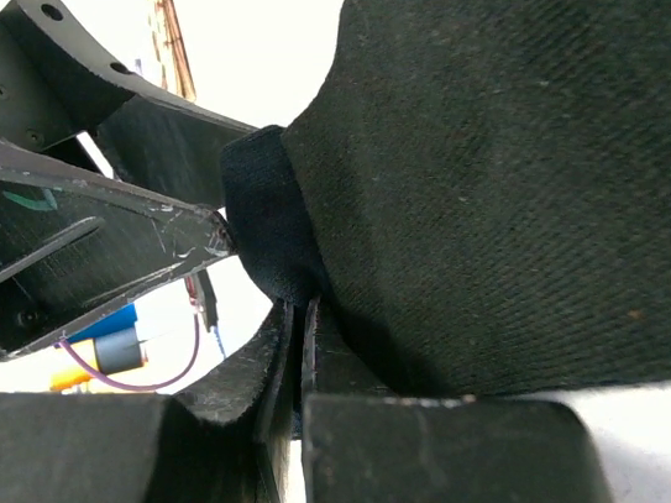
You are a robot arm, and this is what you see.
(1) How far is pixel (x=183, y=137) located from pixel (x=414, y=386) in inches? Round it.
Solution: 5
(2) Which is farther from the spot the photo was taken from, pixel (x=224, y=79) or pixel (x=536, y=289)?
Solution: pixel (x=224, y=79)
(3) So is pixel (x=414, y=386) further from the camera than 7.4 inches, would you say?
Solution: nope
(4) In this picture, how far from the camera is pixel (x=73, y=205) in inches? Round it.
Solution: 5
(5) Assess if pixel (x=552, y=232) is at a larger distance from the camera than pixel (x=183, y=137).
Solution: nope
